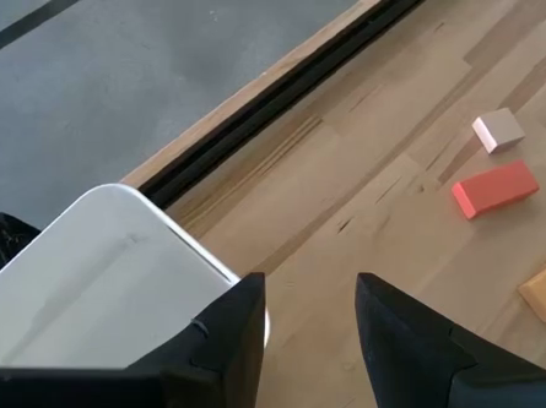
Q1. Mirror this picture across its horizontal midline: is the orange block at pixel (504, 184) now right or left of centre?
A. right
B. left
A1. A

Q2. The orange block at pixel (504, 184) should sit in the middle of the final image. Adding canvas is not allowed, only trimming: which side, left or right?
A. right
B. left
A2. B

